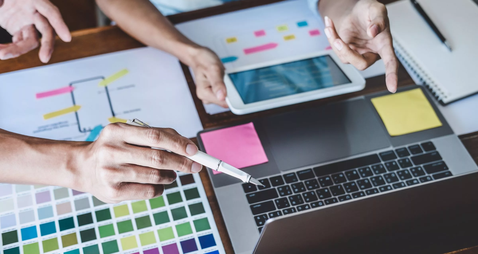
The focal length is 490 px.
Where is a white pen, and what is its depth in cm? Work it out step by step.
Pixel: (210, 161)
Edge pixels: (127, 121), (263, 185)
Size in pixels = √((263 − 127)² + (185 − 121)²) = 150 px
Real size ≈ 15.8 cm
Distance = focal length × real size ÷ size in pixels = 490 × 15.8 ÷ 150 = 51.6 cm
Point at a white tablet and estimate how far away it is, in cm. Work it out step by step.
Pixel: (289, 82)
Edge pixels: (228, 91), (358, 72)
Size in pixels = √((358 − 228)² + (91 − 72)²) = 131 px
Real size ≈ 17.3 cm
Distance = focal length × real size ÷ size in pixels = 490 × 17.3 ÷ 131 = 64.7 cm
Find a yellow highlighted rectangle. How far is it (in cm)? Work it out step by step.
Pixel: (406, 112)
Edge pixels: (374, 105), (441, 121)
Size in pixels = √((441 − 374)² + (121 − 105)²) = 69 px
Real size ≈ 9.4 cm
Distance = focal length × real size ÷ size in pixels = 490 × 9.4 ÷ 69 = 66.8 cm
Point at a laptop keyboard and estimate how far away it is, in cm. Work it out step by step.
Pixel: (344, 181)
Edge pixels: (249, 203), (441, 160)
Size in pixels = √((441 − 249)² + (203 − 160)²) = 197 px
Real size ≈ 24.3 cm
Distance = focal length × real size ÷ size in pixels = 490 × 24.3 ÷ 197 = 60.4 cm
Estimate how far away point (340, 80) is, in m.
0.642
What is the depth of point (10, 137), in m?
0.560
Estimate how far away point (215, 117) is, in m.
0.655
